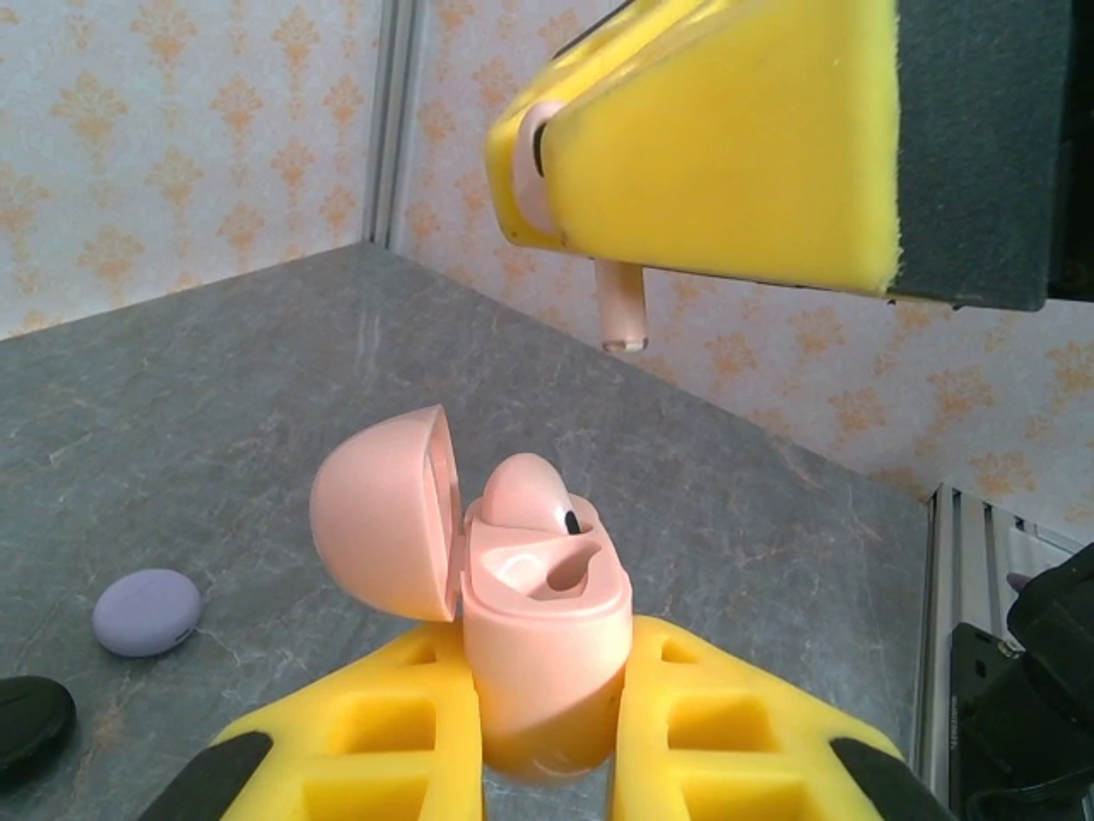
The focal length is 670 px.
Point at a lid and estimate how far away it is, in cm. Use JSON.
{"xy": [385, 491], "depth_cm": 7.2}
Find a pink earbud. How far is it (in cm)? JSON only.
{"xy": [525, 496], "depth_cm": 9.5}
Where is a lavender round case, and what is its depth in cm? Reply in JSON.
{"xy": [146, 614], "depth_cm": 34.2}
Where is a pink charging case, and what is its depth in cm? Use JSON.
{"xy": [544, 594], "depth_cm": 8.1}
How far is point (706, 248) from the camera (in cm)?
7.5
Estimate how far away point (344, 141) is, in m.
0.79
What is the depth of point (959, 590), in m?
0.54
